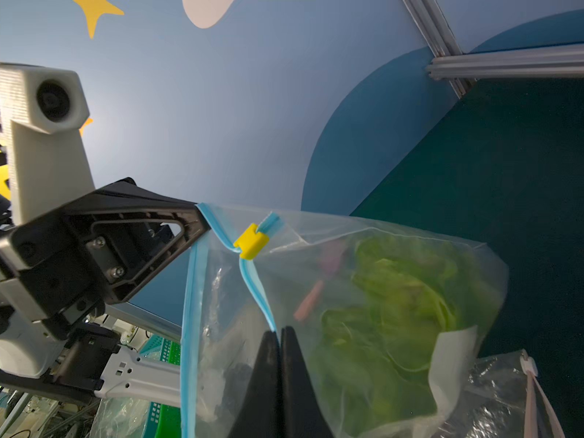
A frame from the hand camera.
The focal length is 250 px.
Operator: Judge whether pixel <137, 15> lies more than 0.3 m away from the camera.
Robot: Yes
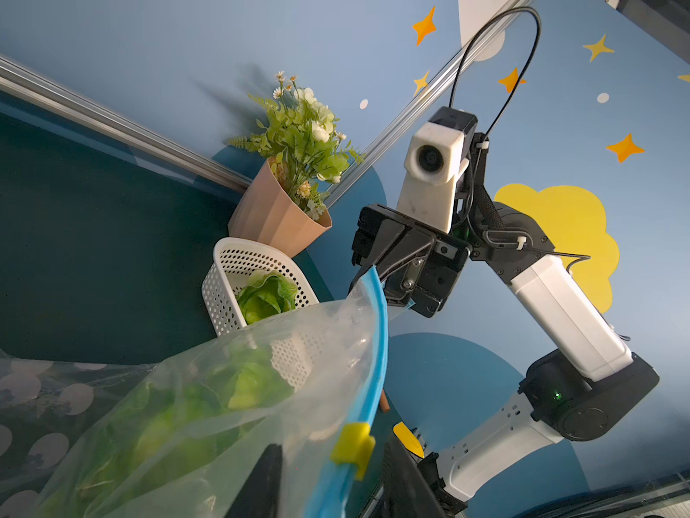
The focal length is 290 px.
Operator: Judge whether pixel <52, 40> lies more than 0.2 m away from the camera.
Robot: Yes
